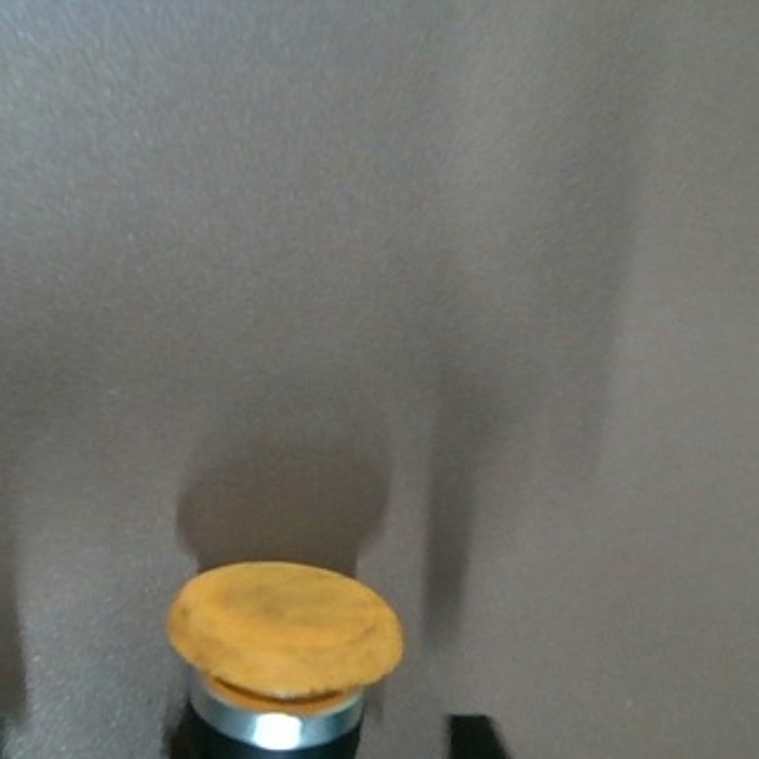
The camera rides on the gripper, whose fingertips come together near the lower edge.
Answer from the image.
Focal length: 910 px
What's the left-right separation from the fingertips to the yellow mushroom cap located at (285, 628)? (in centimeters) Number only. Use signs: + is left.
-1.1
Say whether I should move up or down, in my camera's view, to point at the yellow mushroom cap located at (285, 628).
up
